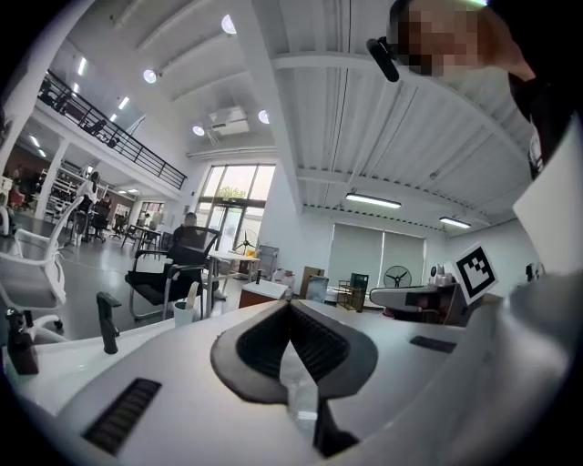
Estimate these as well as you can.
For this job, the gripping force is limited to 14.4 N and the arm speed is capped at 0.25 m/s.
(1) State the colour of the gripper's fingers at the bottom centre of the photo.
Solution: Black
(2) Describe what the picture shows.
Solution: A fisheye view over a gripper with dark fingers shows a bright, high-ceilinged workspace with desks, mesh-backed chairs, large windows, a few people in the background and a person with a blurred face at the upper right.
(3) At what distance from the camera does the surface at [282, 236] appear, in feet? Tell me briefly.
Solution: Its depth is about 13.8 feet.
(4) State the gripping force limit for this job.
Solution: The gripping force limit is 14.4 N.
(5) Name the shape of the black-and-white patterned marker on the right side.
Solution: Square, tilted
